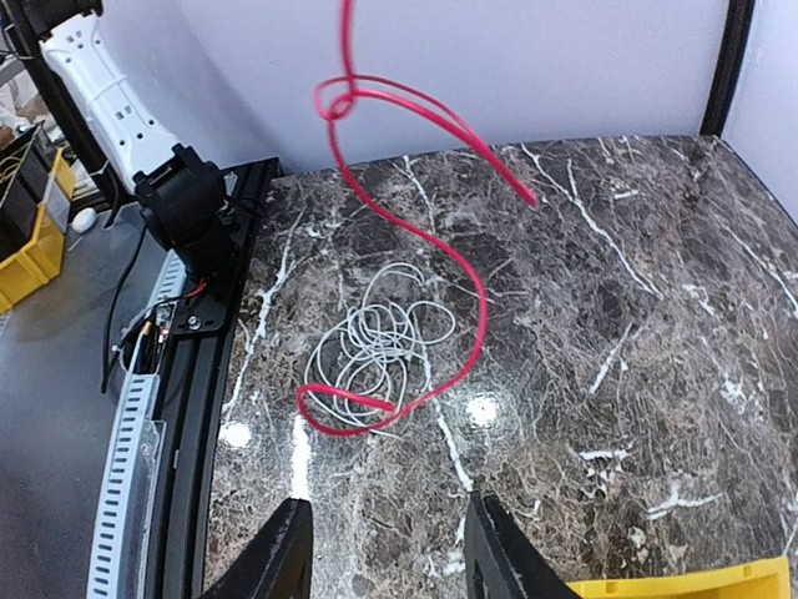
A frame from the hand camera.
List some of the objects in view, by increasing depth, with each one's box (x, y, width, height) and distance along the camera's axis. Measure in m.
1. white string: [304, 262, 154, 165]; 0.381 m
2. yellow plastic bin: [0, 203, 65, 110]; 0.500 m
3. small white ball: [71, 207, 26, 28]; 0.592 m
4. yellow plastic bin: [51, 147, 25, 53]; 0.670 m

